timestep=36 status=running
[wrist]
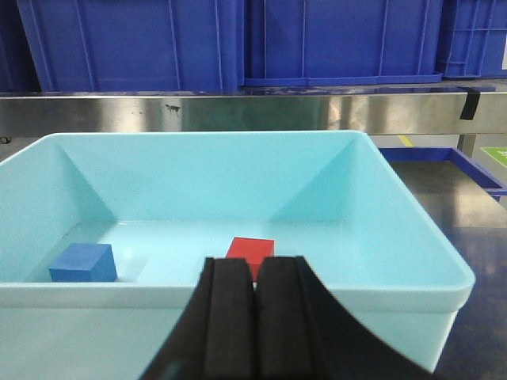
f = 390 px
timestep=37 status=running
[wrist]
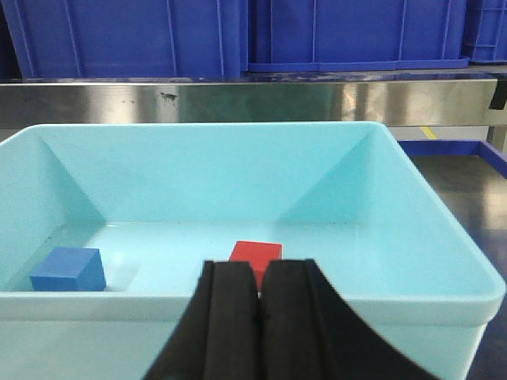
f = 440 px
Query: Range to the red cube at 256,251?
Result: about 32.2 cm
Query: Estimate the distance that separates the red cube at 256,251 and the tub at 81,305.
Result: about 15.2 cm
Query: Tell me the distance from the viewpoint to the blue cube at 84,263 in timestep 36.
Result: about 29.5 cm
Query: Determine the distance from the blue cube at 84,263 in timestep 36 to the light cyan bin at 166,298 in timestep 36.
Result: about 14.5 cm
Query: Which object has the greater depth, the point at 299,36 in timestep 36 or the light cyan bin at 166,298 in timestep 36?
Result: the point at 299,36 in timestep 36
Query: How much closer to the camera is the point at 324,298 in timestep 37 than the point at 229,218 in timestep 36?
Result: 31.2 cm
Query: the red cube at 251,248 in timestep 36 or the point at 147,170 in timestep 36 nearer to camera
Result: the red cube at 251,248 in timestep 36
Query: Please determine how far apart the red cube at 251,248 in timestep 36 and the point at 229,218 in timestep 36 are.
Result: about 9.4 cm
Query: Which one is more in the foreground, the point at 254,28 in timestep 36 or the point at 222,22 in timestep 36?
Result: the point at 222,22 in timestep 36
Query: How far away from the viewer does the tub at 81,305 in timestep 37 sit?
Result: about 18.9 cm
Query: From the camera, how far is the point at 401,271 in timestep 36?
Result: about 26.0 cm
